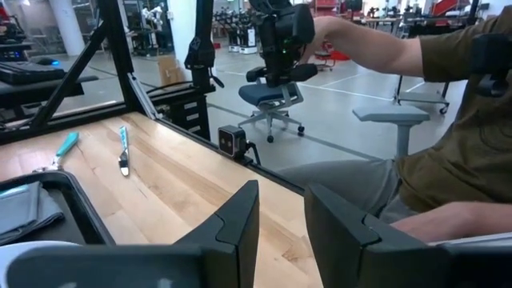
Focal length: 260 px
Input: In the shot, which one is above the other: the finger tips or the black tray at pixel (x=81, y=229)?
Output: The finger tips
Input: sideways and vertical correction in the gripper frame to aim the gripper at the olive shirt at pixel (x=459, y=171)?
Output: Right: 31.2 cm, then down: 12.3 cm
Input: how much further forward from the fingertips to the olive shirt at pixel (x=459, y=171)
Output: About 27.8 cm
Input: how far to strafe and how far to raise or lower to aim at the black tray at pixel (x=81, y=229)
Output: Left: 22.5 cm, then down: 14.5 cm
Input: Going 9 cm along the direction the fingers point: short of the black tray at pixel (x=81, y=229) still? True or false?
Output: True
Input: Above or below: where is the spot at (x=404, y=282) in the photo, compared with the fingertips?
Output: Below
